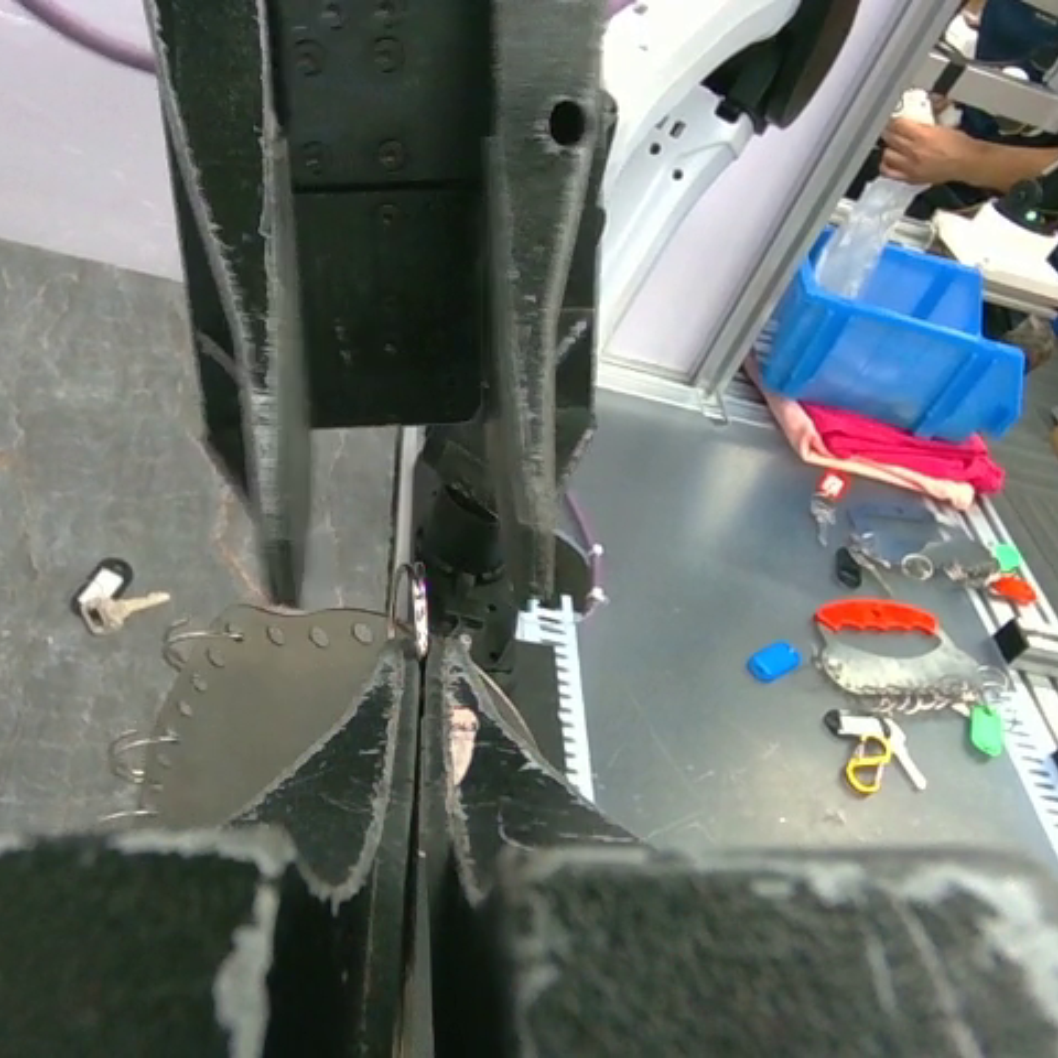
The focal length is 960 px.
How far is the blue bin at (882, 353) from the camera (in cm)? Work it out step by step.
Physical size ≈ 22.6 cm
Opposite edges: (782, 302), (1024, 375)
Apparent size = √((1024 − 782)² + (375 − 302)²) = 253 px
Distance from the camera = focal length × physical size / apparent size = 960 × 22.6 / 253 = 85.8 cm
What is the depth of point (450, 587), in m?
0.629
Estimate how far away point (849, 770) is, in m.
0.631
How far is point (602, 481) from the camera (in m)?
0.784
